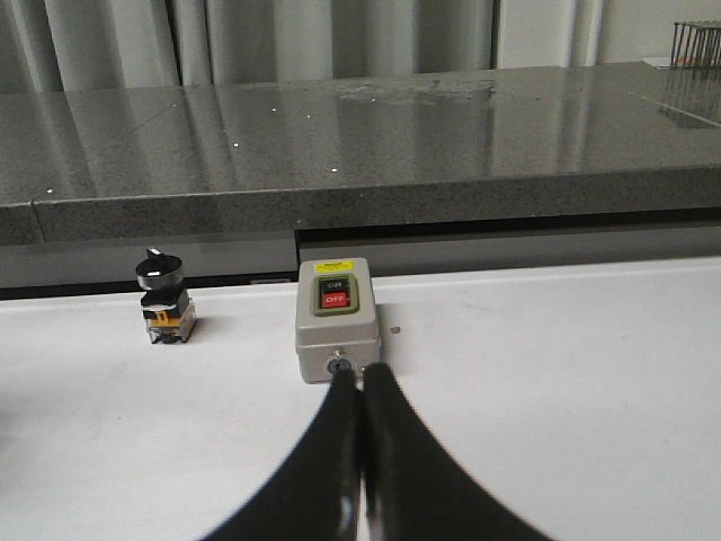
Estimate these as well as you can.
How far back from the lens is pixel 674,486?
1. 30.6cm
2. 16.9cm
1. 30.6cm

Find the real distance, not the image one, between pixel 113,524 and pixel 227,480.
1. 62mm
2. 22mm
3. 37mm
1. 62mm

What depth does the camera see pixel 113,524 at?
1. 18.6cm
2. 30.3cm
2. 30.3cm

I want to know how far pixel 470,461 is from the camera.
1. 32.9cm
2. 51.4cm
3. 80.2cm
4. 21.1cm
1. 32.9cm

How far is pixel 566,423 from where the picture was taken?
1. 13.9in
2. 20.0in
1. 13.9in

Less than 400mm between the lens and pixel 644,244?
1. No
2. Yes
1. No

